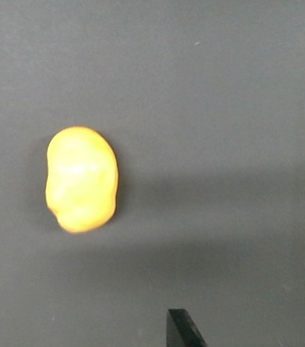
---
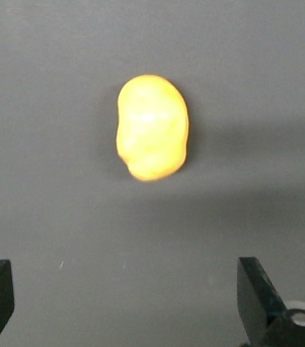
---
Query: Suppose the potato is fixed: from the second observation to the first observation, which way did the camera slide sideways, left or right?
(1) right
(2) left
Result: (1) right
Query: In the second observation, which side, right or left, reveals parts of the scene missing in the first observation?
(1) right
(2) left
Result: (2) left
